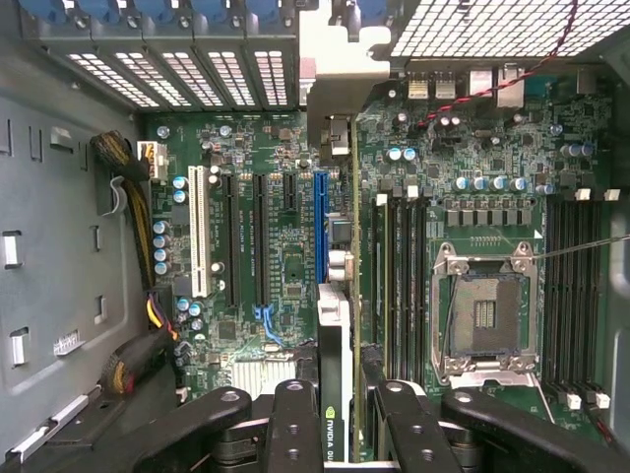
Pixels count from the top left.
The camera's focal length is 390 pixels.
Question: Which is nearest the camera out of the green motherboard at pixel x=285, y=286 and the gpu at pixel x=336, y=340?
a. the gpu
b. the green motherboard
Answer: a

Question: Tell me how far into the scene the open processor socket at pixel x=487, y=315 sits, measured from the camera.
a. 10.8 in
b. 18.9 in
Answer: a

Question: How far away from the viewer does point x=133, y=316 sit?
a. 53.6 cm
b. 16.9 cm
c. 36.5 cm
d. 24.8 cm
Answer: d

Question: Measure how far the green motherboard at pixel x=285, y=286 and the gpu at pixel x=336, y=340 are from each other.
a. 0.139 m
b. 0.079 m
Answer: a

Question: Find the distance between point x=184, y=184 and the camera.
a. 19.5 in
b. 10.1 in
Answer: b

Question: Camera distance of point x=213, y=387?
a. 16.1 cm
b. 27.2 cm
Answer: b

